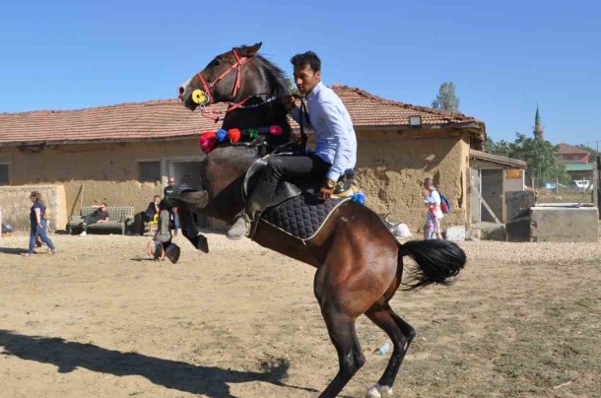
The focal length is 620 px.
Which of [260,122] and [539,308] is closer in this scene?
[260,122]

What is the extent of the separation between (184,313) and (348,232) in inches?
164

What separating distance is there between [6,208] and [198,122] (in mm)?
7426

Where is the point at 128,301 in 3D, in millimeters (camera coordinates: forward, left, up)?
(9276, 2573, -1539)

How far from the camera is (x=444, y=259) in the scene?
5250 millimetres

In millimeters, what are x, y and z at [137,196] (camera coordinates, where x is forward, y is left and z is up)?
(21358, 5612, 86)

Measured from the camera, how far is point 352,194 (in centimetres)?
539

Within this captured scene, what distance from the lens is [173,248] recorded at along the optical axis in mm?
5480

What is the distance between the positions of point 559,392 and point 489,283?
5515 mm

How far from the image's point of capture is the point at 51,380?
218 inches

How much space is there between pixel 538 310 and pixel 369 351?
2900 mm

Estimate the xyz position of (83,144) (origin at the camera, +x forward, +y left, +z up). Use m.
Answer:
(21.81, 7.64, 1.92)

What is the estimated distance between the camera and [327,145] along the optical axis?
512 cm

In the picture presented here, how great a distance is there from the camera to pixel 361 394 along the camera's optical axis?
5.36 m

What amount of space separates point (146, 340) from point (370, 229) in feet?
11.0

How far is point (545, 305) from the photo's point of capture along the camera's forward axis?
856cm

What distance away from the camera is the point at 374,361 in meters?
6.27

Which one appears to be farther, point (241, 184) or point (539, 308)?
point (539, 308)

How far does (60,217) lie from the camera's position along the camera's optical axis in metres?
21.5

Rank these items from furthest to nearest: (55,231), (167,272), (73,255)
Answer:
(55,231) → (73,255) → (167,272)

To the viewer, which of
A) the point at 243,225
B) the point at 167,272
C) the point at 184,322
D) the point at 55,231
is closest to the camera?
the point at 243,225

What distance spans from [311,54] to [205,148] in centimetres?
122
